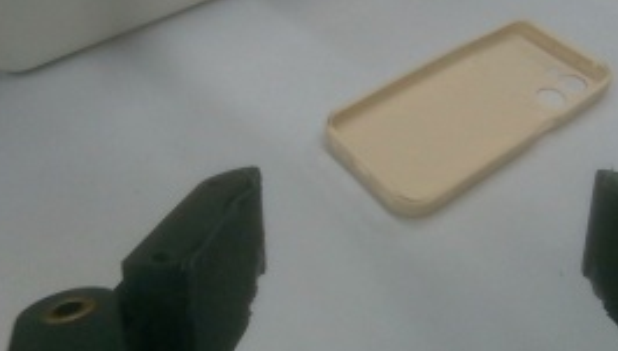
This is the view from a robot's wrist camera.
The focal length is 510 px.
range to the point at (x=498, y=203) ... 24 centimeters
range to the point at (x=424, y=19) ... 35 centimeters
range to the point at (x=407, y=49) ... 33 centimeters
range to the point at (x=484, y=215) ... 24 centimeters
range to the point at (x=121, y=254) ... 25 centimeters
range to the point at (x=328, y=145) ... 28 centimeters
